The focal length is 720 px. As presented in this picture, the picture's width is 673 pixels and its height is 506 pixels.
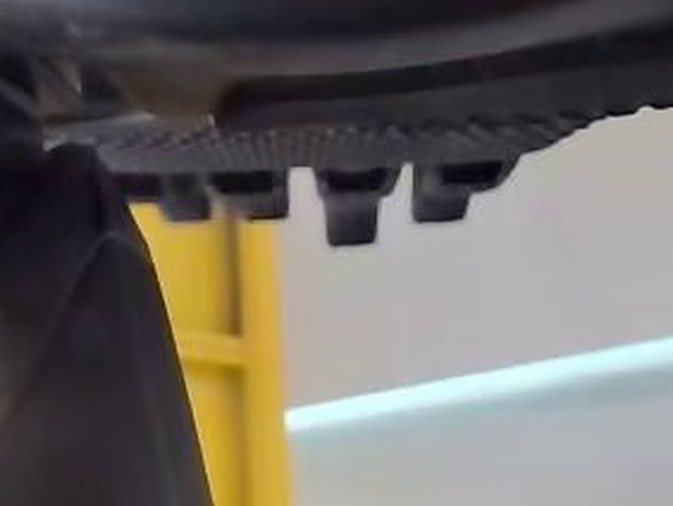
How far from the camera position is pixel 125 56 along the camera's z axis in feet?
0.194

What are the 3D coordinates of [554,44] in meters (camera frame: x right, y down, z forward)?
(0.019, -0.018, 0.067)

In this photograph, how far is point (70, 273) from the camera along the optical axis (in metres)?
0.064

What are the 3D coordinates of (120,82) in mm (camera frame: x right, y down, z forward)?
(-20, -16, 64)

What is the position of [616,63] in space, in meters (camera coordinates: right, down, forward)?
(0.026, -0.018, 0.073)

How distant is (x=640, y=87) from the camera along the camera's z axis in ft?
0.252

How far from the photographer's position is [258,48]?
59 millimetres

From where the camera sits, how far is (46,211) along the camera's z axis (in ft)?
0.216

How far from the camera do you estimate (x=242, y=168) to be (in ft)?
0.297

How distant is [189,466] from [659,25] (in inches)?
2.50

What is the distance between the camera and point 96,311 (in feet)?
0.213

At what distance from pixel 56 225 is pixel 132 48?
0.019 m

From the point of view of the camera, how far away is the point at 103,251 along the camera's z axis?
6.8cm

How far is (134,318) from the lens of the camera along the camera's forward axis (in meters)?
0.070
